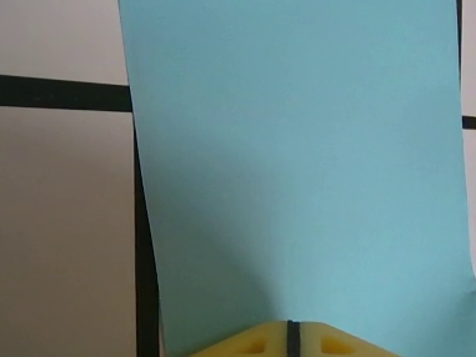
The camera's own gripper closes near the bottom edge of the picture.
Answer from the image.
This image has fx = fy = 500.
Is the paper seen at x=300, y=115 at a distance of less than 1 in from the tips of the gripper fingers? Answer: Nope
